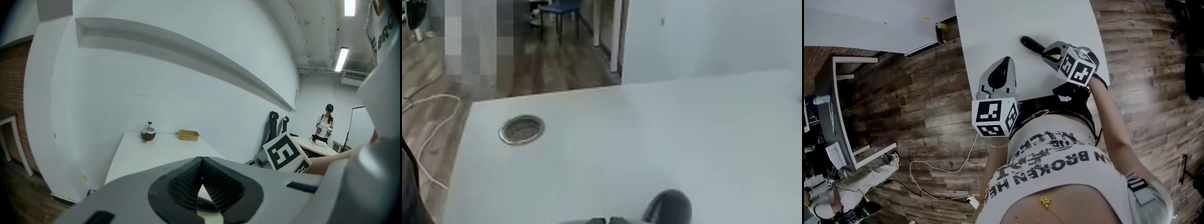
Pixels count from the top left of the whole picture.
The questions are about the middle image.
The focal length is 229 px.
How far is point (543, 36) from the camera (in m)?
3.345
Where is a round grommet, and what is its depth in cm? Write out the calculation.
Pixel: (520, 129)
Edge pixels: (500, 138), (543, 123)
Apparent size = √((543 − 500)² + (138 − 123)²) = 46 px
Physical size ≈ 6.9 cm
Distance = focal length × physical size ÷ apparent size = 229 × 6.9 ÷ 46 = 34.4 cm
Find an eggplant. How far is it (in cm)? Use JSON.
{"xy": [666, 210], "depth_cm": 20.1}
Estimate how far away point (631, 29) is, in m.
1.340
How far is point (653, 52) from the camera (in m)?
1.104
